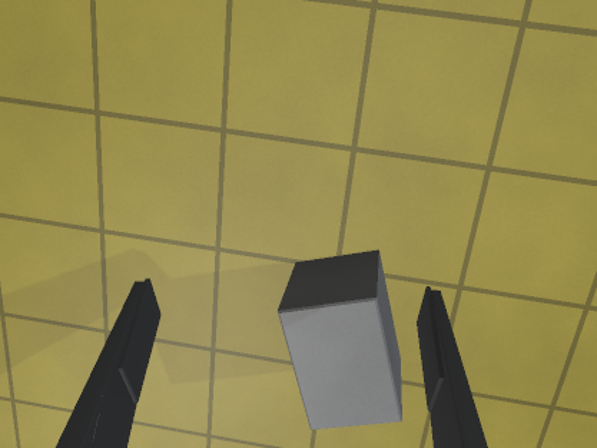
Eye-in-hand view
Operator: Distance of the spot at (208, 73) from the lens?
Robot: 172mm
Operator: How far away does the block located at (342, 341) sit from the point where this was shot?
Robot: 160mm
Operator: Measure how much further back the spot at (175, 390) is relative to the spot at (265, 116).
Robot: 46mm
Operator: The spot at (544, 26) and the spot at (93, 192): which one is nearer to the camera?
Robot: the spot at (544, 26)
Operator: At what distance from the camera does the spot at (9, 179) appear?
Robot: 197mm
Operator: Estimate the camera's range to the spot at (129, 0).
Robot: 168mm
Operator: how far is the block located at (342, 341) from the spot at (544, 26) in real life
Robot: 107mm
